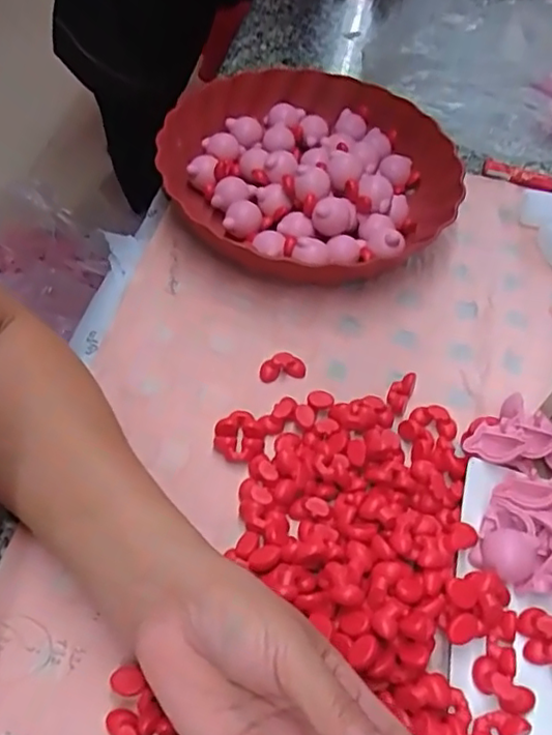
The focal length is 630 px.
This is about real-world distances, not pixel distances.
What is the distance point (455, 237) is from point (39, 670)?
437mm

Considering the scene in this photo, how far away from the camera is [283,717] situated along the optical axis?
276mm

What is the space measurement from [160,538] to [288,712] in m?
0.095

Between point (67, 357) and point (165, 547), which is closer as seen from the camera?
point (165, 547)

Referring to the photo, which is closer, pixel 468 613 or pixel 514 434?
pixel 468 613

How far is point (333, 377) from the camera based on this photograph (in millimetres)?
433

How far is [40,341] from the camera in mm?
375

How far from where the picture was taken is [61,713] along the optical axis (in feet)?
1.020

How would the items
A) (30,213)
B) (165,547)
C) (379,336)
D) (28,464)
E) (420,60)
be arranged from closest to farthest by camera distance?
(165,547) → (28,464) → (379,336) → (420,60) → (30,213)

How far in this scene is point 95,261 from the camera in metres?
1.214

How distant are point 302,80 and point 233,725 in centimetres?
53.8

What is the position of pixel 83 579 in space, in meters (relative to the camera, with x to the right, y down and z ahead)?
(-0.095, 0.104, 0.311)

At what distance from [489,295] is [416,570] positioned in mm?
244

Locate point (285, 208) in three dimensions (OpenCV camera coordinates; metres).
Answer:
(0.007, -0.128, 0.505)

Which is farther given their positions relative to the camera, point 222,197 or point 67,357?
point 222,197

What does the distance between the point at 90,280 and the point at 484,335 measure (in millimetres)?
933

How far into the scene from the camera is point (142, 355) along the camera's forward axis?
1.442ft

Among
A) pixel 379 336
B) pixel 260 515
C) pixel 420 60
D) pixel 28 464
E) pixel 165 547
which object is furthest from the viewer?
pixel 420 60

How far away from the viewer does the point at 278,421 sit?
0.408 metres

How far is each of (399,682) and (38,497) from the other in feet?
0.668

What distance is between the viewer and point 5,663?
32.2 cm

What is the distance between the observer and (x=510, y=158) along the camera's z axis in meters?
0.602

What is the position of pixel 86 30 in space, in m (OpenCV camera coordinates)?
(-0.286, -0.508, 0.940)
